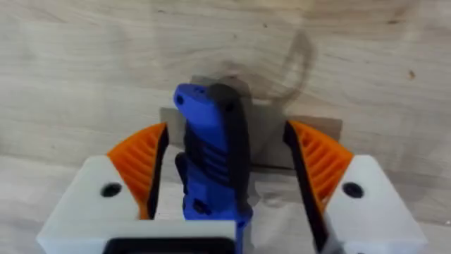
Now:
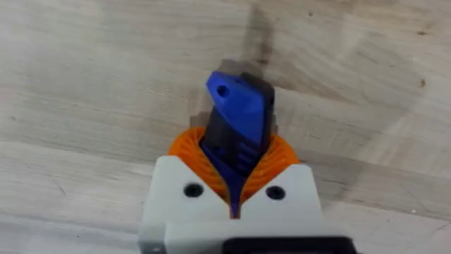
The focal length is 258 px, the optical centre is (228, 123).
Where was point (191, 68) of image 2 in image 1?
[171, 91]
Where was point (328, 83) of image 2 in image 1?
[301, 89]
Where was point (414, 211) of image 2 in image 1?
[448, 222]
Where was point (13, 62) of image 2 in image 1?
[46, 104]
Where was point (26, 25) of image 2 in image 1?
[49, 76]
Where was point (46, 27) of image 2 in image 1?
[61, 75]
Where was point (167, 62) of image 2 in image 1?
[151, 89]
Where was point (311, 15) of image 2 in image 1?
[266, 26]
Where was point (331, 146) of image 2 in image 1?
hidden
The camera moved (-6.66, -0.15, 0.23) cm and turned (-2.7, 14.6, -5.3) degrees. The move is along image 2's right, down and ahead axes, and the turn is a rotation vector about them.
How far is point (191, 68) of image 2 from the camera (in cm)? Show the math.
Match in image 1: (171, 91)
Lens distortion: small
With the camera's turn undone = (171, 91) rotated by (2.7, -14.6, 5.3) degrees = (100, 66)
Disparity in x = 100 - 191 = -91 px
Pixels from centre = 100 - 228 = -128 px
Depth = (focal length * move right - pixels from centre * move ahead) / disparity = (258 * (-6.66) - (-128) * 0.23) / (-91) = (-1718.28 - (-29.44)) / (-91) = -1688.84 / (-91) = 18.6 cm
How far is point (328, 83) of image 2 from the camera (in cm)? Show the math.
Match in image 1: (301, 89)
Lens distortion: small
With the camera's turn undone = (301, 89) rotated by (2.7, -14.6, 5.3) degrees = (237, 82)
Disparity in x = 237 - 328 = -91 px
Pixels from centre = 237 - 228 = 9 px
Depth = (focal length * move right - pixels from centre * move ahead) / disparity = (258 * (-6.66) - 9 * 0.23) / (-91) = (-1718.28 - 2.07) / (-91) = -1720.35 / (-91) = 18.9 cm
